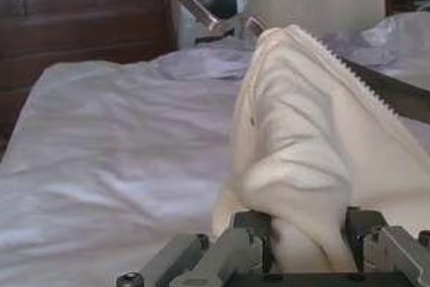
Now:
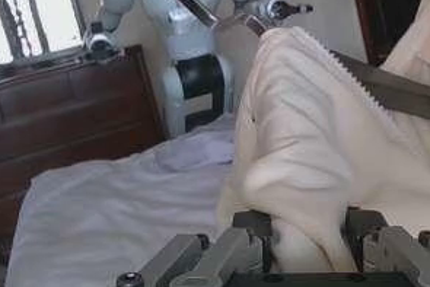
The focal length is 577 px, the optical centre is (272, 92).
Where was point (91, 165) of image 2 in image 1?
[98, 64]
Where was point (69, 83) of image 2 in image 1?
out of view
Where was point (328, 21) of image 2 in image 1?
out of view
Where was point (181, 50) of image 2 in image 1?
out of view
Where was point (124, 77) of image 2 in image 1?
out of view
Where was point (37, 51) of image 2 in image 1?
out of view
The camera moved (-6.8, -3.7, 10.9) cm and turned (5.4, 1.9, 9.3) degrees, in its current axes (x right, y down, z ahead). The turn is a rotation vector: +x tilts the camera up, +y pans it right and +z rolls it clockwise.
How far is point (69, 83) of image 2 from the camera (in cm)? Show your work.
Match in image 1: out of view, so can't triangulate
Estimated depth ≈ 299.1 cm
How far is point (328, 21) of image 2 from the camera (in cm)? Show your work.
Match in image 1: out of view, so can't triangulate
Estimated depth ≈ 396.6 cm
